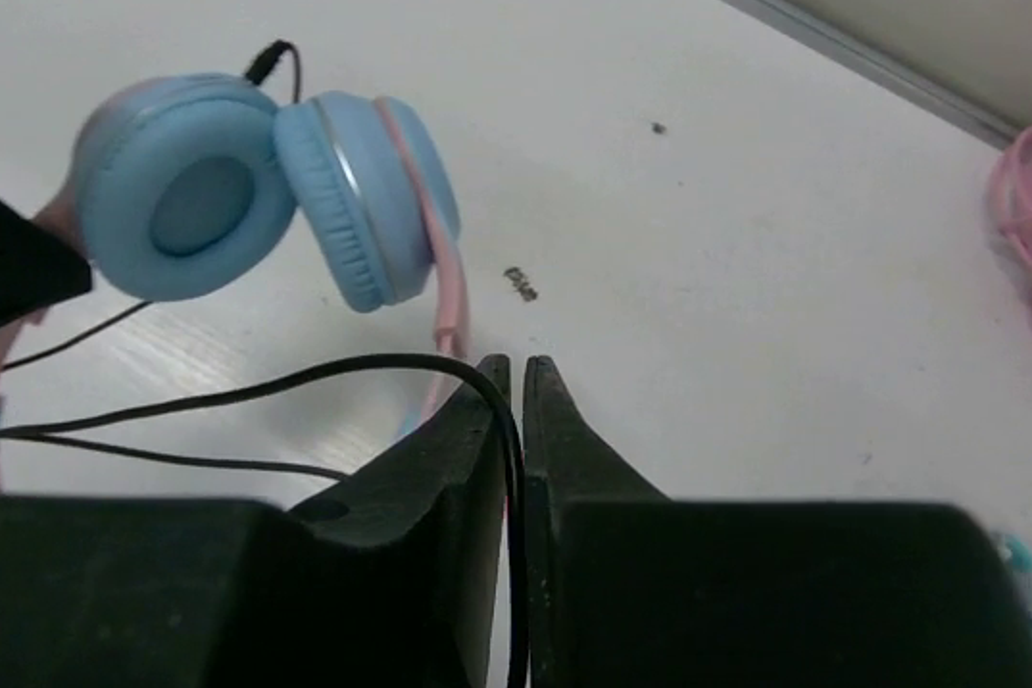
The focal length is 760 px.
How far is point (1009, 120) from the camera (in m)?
0.629
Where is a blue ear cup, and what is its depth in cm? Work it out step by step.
Pixel: (185, 198)
Endpoints: (160, 80), (202, 295)
Size in the image = sqrt((202 - 160)^2 + (295 - 80)^2) = 219 px
Physical size: about 8.3 cm
Distance = focal length * physical size / size in the image = 760 * 8.3 / 219 = 28.8 cm
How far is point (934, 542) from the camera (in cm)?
3.2
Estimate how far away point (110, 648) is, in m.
0.030
